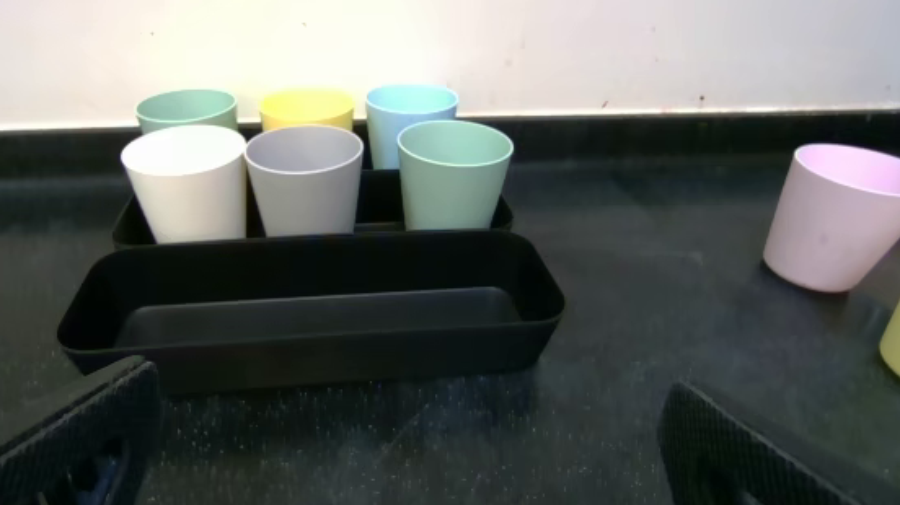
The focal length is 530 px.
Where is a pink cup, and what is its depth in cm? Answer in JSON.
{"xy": [843, 215], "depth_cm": 33.0}
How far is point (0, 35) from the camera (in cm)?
41.4
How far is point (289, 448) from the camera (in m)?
0.252
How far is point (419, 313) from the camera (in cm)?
33.2
